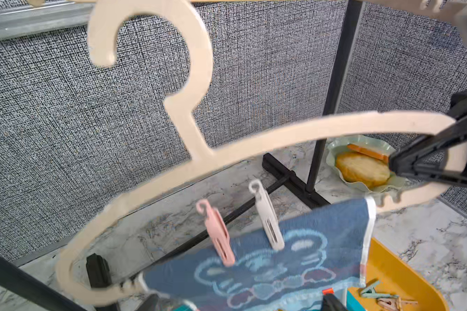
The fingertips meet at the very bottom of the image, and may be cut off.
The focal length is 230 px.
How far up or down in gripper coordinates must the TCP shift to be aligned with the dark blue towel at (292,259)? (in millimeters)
down: 104 millimeters
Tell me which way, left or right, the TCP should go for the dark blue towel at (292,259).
right
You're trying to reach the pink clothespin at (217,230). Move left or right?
left
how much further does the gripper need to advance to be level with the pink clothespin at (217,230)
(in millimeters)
112 millimeters
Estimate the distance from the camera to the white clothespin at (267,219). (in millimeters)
222 millimeters
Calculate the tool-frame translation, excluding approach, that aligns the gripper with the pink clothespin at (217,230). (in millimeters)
left: 18 millimeters; down: 59 millimeters
